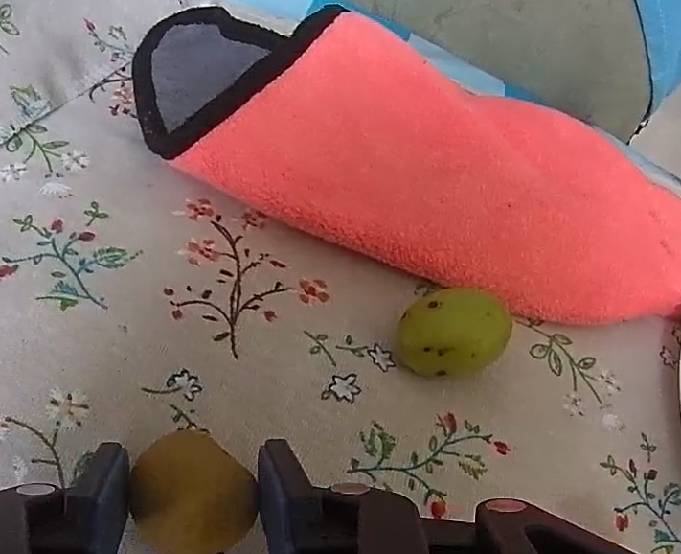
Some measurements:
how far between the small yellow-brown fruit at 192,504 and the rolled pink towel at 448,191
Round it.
around 0.15 m
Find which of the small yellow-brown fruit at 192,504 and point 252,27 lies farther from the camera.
point 252,27
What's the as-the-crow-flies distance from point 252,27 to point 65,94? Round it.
around 0.07 m
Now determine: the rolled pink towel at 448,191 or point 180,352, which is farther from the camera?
the rolled pink towel at 448,191
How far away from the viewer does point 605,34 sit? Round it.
around 0.35 m
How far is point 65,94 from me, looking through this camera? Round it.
around 0.25 m
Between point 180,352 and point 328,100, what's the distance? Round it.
around 0.10 m
